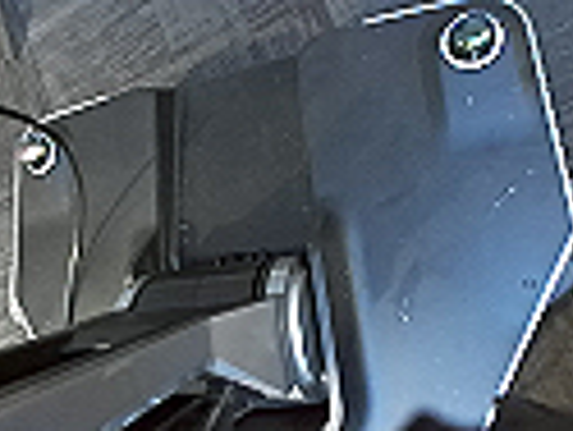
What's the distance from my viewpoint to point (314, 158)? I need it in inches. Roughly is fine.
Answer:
~16 in
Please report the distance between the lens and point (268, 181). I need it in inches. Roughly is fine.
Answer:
~18 in
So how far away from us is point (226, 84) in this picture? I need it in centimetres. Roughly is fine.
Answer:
~51 cm
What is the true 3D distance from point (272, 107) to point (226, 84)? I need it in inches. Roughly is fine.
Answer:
~3 in
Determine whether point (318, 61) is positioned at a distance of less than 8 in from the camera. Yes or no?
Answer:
No
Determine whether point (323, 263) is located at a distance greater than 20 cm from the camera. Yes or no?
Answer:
Yes
